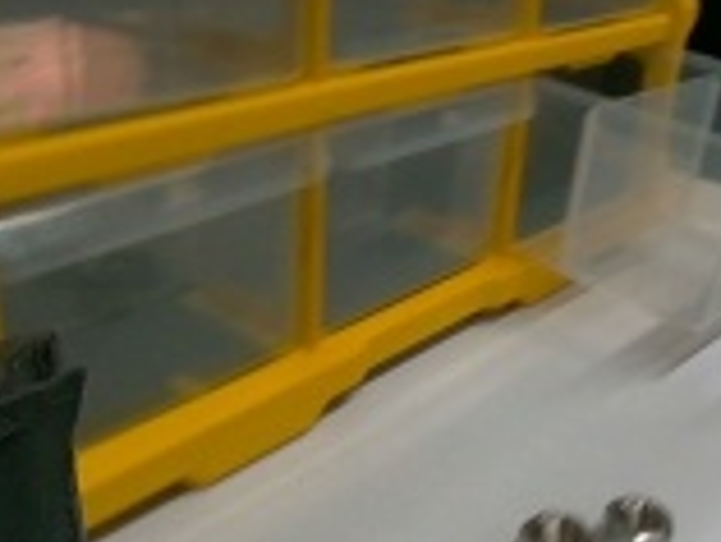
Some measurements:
Query: Need depth of the spot at pixel (571, 502) from the camera. Measure in centimeters. Digits only.
Result: 32.5
Query: In this picture, how far from the camera is the spot at pixel (75, 25) (centimeters)? Digits only.
Result: 25.6
Query: Work out whether the spot at pixel (158, 535) or the spot at pixel (640, 172) is the more distant one.
Result: spot at pixel (640, 172)
Query: What depth would a depth sensor at the camera report for the spot at pixel (479, 333) (centimeters)? Digits only.
Result: 43.2
Query: So how far away from us is the spot at pixel (135, 71) in this picture (centimeters)? Digits only.
Result: 27.4
